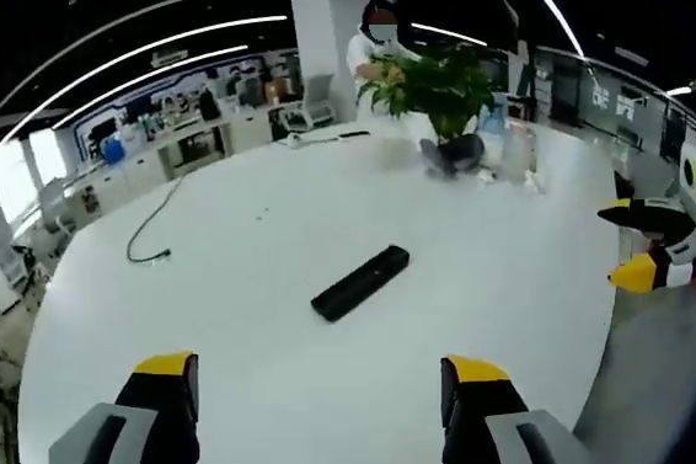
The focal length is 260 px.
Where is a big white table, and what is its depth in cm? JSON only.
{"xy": [250, 282], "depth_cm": 36.7}
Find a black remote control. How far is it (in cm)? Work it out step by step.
Location: (360, 282)
Edge pixels: (353, 271), (371, 295)
Size in pixels = sqrt((371 - 353)^2 + (295 - 271)^2) = 30 px
True size: about 3.8 cm
Depth = focal length * true size / size in pixels = 260 * 3.8 / 30 = 32.9 cm
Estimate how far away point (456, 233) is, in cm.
38.6
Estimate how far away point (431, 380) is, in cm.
20.7
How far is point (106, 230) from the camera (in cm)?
63.3
